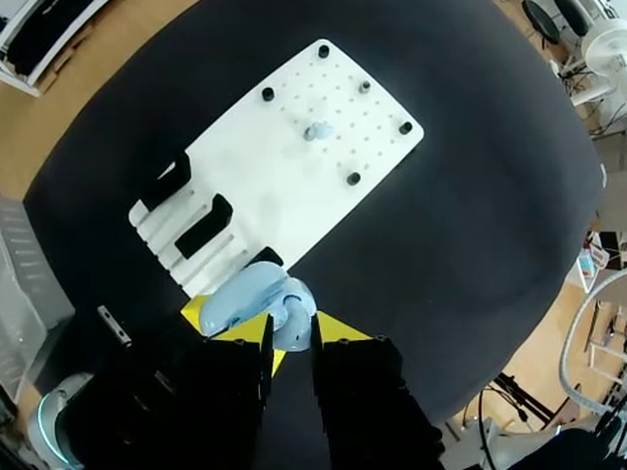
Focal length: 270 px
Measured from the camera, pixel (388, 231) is 26.5 cm away.
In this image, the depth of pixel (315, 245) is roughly 26.0 cm.
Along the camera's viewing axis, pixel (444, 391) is 28.0 cm out.
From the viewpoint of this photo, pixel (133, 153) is 24.5 cm away.
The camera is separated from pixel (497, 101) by 26.8 cm.
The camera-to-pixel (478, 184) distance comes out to 27.0 cm.
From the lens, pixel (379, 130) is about 25.6 cm away.
